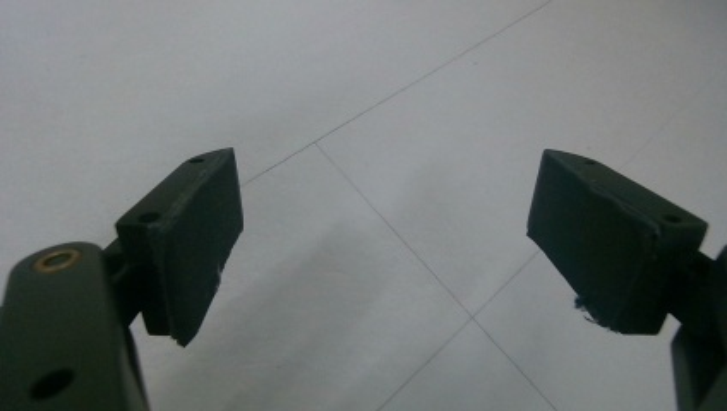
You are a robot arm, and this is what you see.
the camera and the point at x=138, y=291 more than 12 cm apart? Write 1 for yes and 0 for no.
0
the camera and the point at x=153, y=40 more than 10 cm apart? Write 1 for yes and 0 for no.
1
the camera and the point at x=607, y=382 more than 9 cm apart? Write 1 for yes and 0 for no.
1
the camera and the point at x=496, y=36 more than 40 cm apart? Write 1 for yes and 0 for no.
0
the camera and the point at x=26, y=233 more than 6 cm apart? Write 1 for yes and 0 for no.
1
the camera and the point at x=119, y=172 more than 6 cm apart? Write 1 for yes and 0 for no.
1
